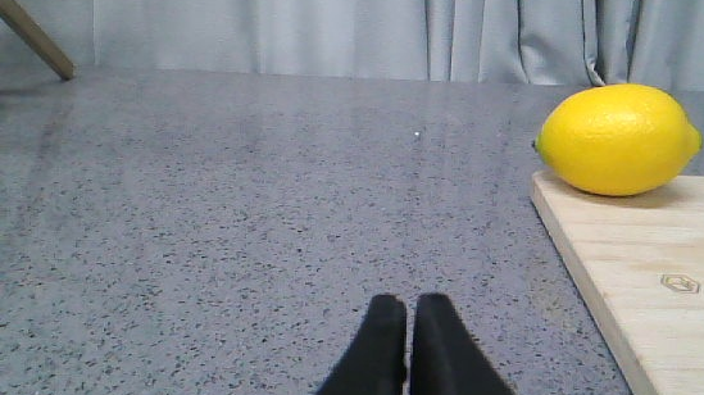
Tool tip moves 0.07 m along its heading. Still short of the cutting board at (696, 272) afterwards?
yep
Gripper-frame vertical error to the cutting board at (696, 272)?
down by 0.085 m
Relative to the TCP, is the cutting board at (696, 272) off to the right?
yep
